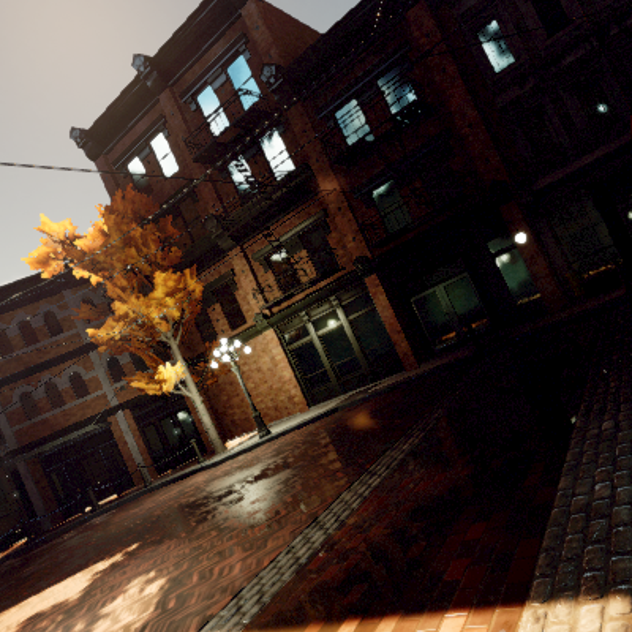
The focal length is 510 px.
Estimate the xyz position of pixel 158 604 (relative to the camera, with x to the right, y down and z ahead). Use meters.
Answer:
(-1.79, 3.33, 5.94)

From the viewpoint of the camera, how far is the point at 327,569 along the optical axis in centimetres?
469

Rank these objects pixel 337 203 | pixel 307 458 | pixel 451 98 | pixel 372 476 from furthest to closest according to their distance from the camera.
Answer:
1. pixel 337 203
2. pixel 451 98
3. pixel 307 458
4. pixel 372 476

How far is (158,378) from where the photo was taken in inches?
689

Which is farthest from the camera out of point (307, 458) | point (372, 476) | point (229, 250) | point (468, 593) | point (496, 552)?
point (229, 250)

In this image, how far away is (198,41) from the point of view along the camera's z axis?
772 inches

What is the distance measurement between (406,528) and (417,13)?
15.1 m

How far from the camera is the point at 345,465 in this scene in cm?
843

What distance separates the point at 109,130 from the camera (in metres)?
22.9

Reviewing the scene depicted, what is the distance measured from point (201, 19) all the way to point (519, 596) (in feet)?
68.8

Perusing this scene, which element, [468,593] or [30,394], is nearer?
[468,593]

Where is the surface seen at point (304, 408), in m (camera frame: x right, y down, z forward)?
(-0.39, 3.58, 19.65)

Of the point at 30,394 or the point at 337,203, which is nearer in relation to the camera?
the point at 337,203

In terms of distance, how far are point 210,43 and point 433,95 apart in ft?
29.9

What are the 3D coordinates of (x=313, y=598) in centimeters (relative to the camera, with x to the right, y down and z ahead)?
(-1, 238, 426)

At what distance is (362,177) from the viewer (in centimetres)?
1702

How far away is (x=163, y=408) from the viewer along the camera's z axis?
872 inches

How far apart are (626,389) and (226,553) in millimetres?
5366

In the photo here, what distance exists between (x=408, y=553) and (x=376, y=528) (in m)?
0.91

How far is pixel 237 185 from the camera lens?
65.8ft

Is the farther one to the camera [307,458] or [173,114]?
[173,114]

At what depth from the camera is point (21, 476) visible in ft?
68.0

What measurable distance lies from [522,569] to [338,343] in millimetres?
15423
